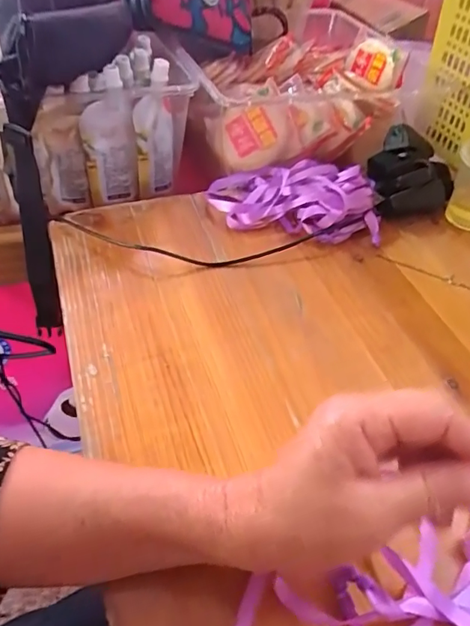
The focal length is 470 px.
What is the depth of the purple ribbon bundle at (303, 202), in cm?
49.2
